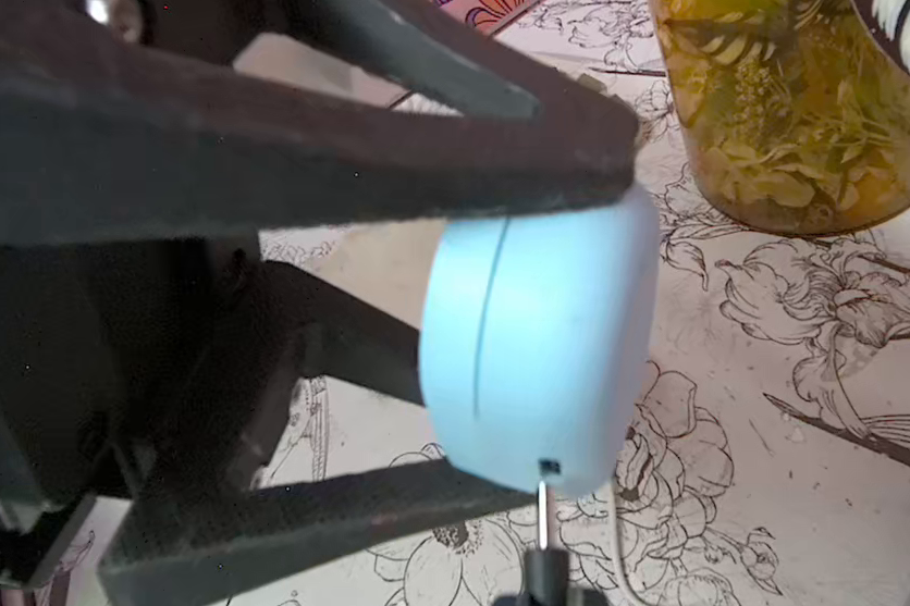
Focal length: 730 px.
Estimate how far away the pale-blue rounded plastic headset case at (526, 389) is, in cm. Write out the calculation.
Actual span ≈ 3.7 cm
Opposite edges: (512, 489), (553, 213)
Apparent span = √((553 - 512)² + (489 - 213)²) = 279 px
Distance from the camera = focal length · actual span / apparent span = 730 · 3.7 / 279 = 9.7 cm
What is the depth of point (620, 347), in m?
0.09
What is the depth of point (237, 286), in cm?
15.0
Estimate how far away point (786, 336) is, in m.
0.36
